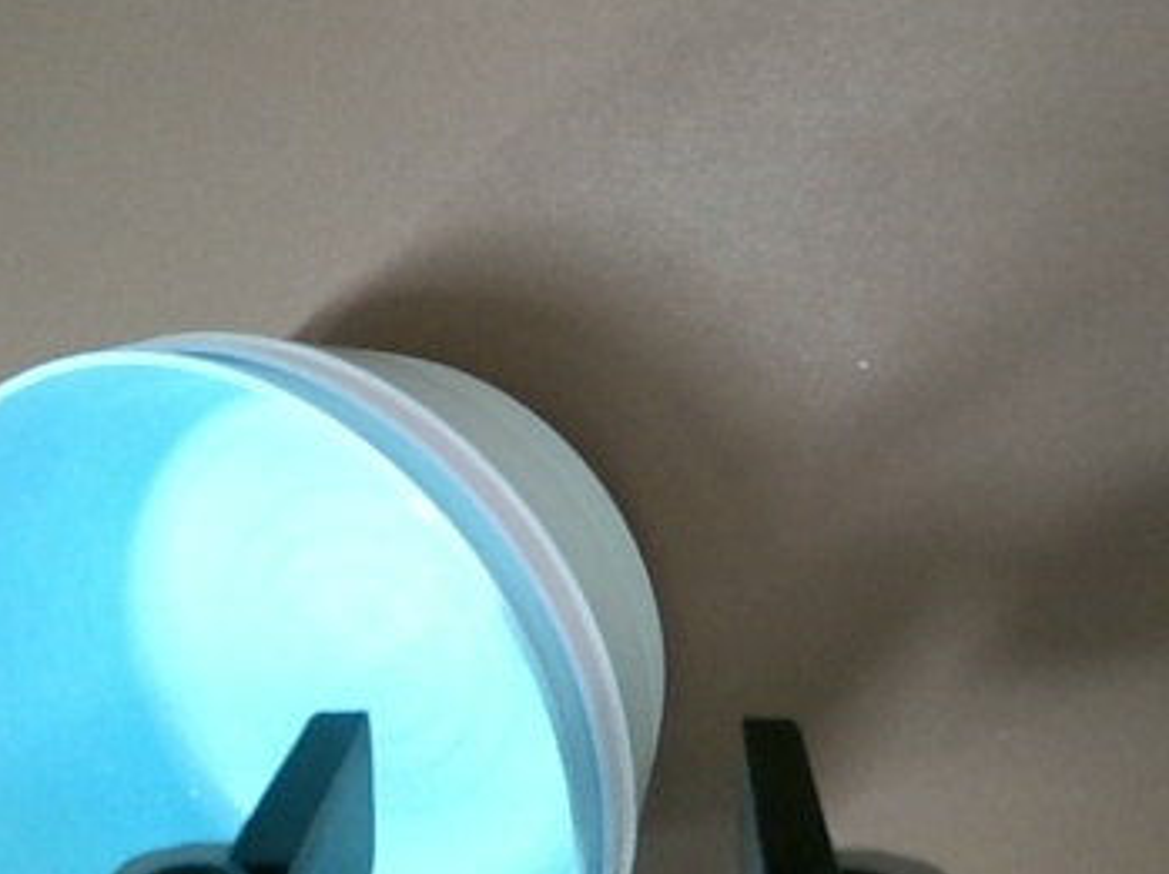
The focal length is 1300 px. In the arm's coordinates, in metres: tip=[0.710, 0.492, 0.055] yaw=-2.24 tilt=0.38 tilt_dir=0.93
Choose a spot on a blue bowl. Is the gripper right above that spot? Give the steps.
Blue bowl: pixel (205, 681)
Spot straight below the gripper: (578, 768)
Offset right in the picture ≈ -0.089 m
Offset up in the picture ≈ -0.015 m, ignoring height (the point only appears above the landing spot because of the viewpoint)
Picture right, in the arm's axes = (cos(yaw), sin(yaw)) = (cos(-2.24), sin(-2.24)) = (-0.620, -0.784)
Picture up, in the arm's axes = (-sin(yaw), cos(yaw)) = (0.784, -0.620)
Move = offset right × picture right + offset up × picture up = -0.089 × (-0.620, -0.784) + (-0.015) × (0.784, -0.620) = (0.043, 0.079) m
Goal = tip + move = (0.710, 0.492) + (0.043, 0.079) = (0.753, 0.571) m
Length of the move = √(0.043² + 0.079²) = 0.090 m
Lined up (within 0.02 m)? 0.090 ≥ 0.02, so no
